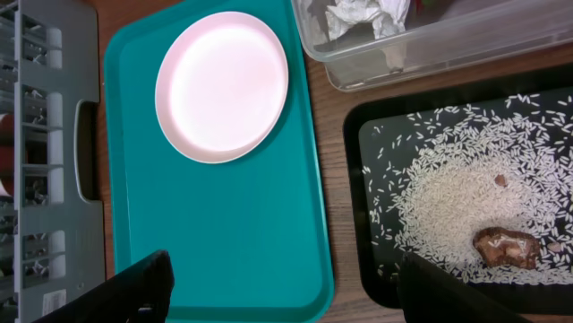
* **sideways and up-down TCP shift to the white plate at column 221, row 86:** Left by 3.2 inches / up by 0.1 inches
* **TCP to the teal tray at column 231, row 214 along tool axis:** 8.8 inches
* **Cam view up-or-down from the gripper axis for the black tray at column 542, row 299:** Down
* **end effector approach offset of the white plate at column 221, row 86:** 11.9 inches
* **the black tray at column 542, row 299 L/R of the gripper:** Right
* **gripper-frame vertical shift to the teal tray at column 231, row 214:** Down by 5.4 inches
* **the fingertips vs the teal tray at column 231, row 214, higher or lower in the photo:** Lower
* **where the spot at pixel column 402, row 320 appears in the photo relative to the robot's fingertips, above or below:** Below
